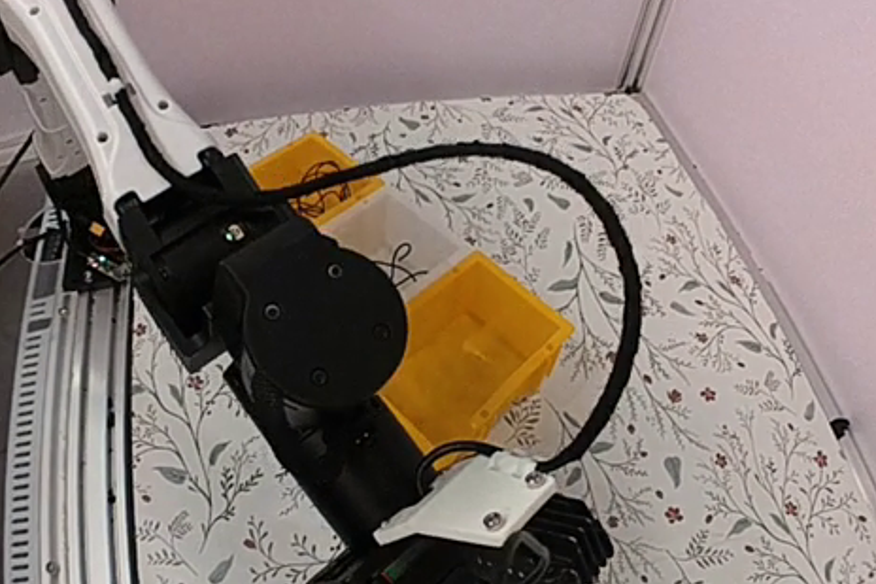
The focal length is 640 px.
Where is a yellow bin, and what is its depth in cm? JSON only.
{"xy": [488, 341], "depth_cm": 63.3}
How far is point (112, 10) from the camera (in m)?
0.27
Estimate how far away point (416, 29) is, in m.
0.81
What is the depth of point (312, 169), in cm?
66.9
